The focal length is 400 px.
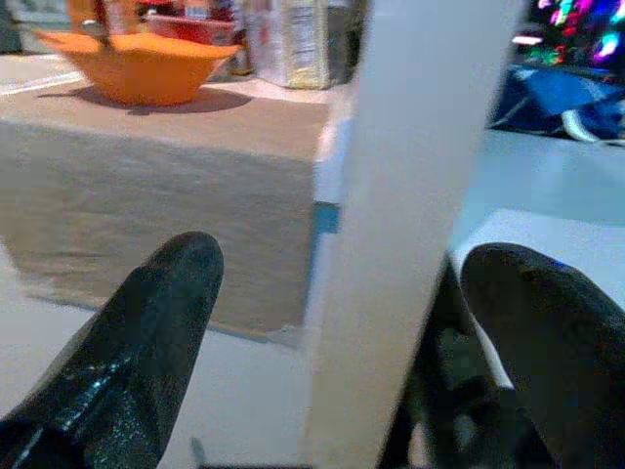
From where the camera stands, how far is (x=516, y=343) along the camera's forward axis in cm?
8.4

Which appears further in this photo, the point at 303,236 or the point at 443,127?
the point at 303,236

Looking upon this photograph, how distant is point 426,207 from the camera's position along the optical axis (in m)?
0.317

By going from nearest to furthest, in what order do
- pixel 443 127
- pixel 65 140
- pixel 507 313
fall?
pixel 507 313 → pixel 443 127 → pixel 65 140

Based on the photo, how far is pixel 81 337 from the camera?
62 mm

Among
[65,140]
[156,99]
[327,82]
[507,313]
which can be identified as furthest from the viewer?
[327,82]

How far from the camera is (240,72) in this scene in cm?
68.9

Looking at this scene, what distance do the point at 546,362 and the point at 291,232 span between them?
277 mm

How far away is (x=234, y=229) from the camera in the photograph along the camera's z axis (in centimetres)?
35.1

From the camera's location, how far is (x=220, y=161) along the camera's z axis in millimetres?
326

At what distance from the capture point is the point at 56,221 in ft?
1.258

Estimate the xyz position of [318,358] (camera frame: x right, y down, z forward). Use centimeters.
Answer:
(0.5, 13.6, 42.0)

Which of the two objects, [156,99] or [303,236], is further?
[156,99]

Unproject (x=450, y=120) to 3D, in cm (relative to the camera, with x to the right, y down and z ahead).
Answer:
(9.7, -7.8, 28.2)

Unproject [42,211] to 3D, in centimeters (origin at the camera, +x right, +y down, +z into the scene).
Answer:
(-26.3, -1.8, 38.0)

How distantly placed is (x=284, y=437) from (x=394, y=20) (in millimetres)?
488

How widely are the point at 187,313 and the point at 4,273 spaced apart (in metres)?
0.491

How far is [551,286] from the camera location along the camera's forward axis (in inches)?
2.89

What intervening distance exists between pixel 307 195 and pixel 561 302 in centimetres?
26.3

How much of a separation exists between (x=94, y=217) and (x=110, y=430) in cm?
37.0

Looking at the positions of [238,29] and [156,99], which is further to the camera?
[238,29]

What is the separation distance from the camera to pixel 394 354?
39.7cm
